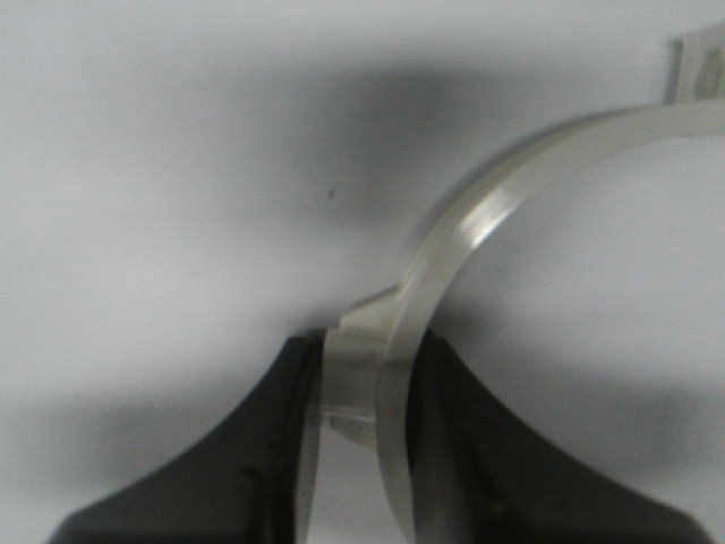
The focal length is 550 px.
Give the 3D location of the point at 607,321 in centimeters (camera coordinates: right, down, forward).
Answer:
(5.8, 1.8, 13.2)

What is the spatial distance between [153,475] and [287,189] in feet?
0.222

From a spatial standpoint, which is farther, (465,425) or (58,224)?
(58,224)

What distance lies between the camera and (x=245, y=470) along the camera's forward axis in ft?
0.229

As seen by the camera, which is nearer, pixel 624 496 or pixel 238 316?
pixel 624 496

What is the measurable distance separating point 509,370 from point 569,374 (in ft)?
0.048

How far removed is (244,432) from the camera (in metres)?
0.082

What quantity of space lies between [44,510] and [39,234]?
0.065m

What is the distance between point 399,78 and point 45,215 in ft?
0.267

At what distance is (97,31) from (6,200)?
0.041m

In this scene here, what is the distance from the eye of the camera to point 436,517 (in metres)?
0.089

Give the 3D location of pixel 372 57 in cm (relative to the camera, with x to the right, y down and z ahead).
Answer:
(0.2, -4.1, 11.9)

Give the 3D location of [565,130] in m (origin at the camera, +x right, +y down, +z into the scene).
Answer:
(0.043, -0.025, 0.119)

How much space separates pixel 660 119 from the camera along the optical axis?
0.113 m

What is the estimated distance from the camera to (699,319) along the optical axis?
0.436ft

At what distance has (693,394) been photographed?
136 mm

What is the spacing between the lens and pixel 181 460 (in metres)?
0.073

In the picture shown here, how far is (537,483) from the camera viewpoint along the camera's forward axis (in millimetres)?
67

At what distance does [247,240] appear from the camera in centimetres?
12.3

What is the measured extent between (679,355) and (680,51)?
7.0 cm
